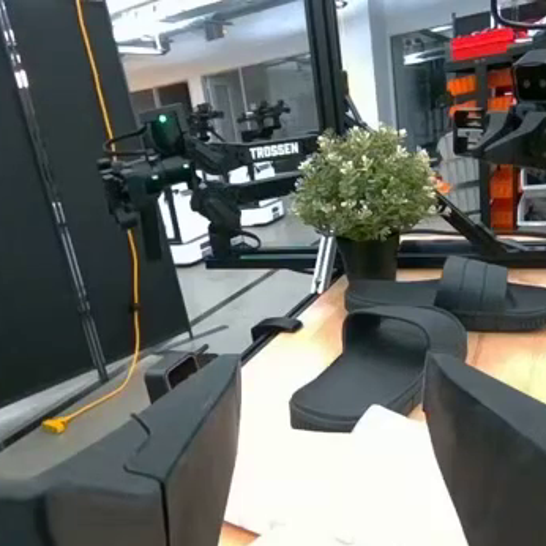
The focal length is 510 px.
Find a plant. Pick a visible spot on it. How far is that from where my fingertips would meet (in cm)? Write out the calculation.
Where the fingertips would meet: pixel (332, 373), depth ≈ 10.9 cm
Plant: pixel (366, 188), depth ≈ 59.4 cm
Forward = object depth - fingertip depth = 59.4 - 10.9 = 48.5 cm
Right of the fingertips ≈ 8.7 cm
Down from the fingertips ≈ -13.3 cm
Distance = sqrt(forward^2 + right^2 + down^2) = sqrt(48.5^2 + 8.7^2 + (-13.3)^2) = 51.0 cm
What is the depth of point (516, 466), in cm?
7.0
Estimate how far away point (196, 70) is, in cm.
472.2
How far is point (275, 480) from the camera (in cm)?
32.8
